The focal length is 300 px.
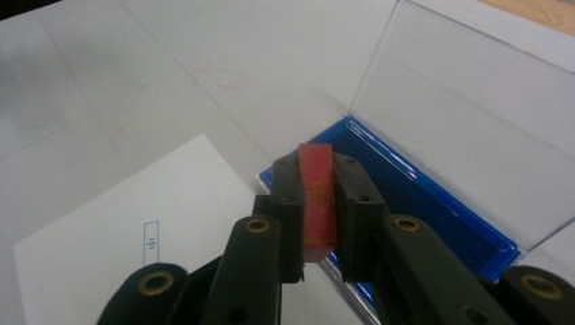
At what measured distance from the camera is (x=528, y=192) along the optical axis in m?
0.19

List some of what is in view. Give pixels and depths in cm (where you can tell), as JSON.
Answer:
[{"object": "small red block", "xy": [316, 197], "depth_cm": 9.2}, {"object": "open blue case", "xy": [434, 197], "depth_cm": 17.9}, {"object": "clear lid", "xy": [468, 102]}]

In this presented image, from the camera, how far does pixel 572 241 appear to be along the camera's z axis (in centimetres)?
17.4

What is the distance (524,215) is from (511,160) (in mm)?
43

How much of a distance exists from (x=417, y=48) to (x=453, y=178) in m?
0.15

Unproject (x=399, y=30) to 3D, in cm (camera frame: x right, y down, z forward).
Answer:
(11.6, -13.6, 30.3)

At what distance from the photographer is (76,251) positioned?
0.19 m

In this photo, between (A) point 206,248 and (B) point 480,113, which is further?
(B) point 480,113

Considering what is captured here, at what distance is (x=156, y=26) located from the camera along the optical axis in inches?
13.54

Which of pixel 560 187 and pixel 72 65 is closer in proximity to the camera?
pixel 560 187

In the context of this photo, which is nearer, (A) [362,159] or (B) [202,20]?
(A) [362,159]

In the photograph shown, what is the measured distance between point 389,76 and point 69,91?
309 millimetres

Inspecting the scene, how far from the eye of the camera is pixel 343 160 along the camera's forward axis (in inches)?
3.99

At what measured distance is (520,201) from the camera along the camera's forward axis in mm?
190

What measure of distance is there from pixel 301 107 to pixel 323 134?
5.0 cm

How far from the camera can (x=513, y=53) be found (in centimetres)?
27.2

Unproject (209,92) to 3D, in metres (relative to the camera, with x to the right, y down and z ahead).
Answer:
(-0.072, -0.064, 0.272)

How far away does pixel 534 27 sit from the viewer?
29.5 centimetres
